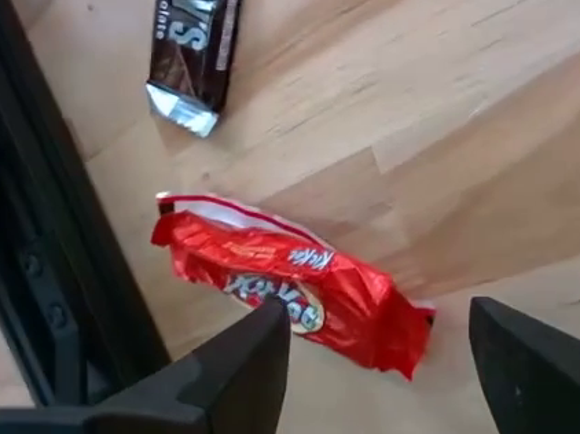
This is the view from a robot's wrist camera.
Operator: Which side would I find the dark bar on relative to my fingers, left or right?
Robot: left
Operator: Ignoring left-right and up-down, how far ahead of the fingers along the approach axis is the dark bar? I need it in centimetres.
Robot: 3.8
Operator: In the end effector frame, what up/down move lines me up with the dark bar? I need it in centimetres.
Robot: up 6.4
